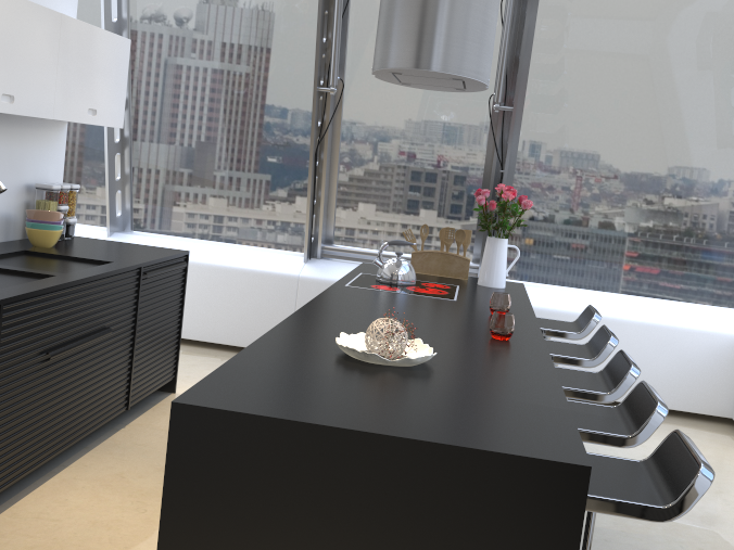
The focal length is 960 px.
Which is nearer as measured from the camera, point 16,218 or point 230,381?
point 230,381

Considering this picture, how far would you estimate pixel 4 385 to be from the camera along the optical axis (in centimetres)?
352

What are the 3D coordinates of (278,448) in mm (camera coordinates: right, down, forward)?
(-214, 418, 2318)

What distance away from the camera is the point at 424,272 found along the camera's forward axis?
5842mm

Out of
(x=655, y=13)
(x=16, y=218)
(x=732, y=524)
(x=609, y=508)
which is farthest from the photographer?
(x=655, y=13)

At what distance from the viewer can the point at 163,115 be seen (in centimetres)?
713

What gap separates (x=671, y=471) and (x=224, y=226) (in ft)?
17.4

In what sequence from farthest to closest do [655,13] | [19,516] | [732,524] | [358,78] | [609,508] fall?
1. [358,78]
2. [655,13]
3. [732,524]
4. [19,516]
5. [609,508]

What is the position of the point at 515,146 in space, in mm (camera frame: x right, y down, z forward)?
(1041, -902, 6807)

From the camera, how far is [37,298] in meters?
3.69

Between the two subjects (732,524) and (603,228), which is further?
(603,228)

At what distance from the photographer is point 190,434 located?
7.68ft

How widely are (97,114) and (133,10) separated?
2.00m

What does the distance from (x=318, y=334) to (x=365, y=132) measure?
3715mm

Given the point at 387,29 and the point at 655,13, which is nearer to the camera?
the point at 387,29

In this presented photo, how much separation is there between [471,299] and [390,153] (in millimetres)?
2334

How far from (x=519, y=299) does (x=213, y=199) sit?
3.04 metres

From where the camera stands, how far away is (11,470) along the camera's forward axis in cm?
368

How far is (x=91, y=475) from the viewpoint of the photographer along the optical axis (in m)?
4.17

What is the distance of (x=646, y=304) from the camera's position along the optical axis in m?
6.86

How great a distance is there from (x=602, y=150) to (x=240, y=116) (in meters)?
2.60

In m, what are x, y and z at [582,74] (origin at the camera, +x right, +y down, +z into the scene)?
(1.46, -1.36, 6.57)

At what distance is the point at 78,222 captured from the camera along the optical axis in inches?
298
